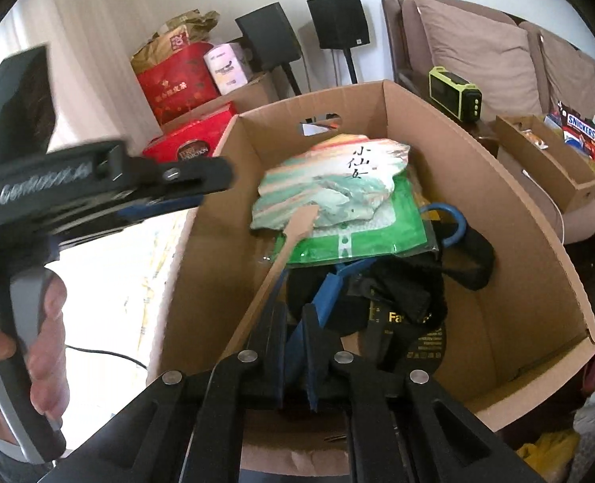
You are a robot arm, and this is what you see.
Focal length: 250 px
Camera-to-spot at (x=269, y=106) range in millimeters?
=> 318 mm
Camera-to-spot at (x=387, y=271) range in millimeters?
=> 191 mm
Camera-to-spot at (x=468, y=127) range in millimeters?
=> 372 mm
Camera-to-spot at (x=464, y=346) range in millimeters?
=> 156 mm
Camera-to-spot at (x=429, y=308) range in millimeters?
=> 164 mm
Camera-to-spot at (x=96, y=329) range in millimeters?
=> 293 mm
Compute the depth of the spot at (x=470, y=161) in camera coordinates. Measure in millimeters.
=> 153 mm
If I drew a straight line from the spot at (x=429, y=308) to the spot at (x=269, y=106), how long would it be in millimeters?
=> 324 mm
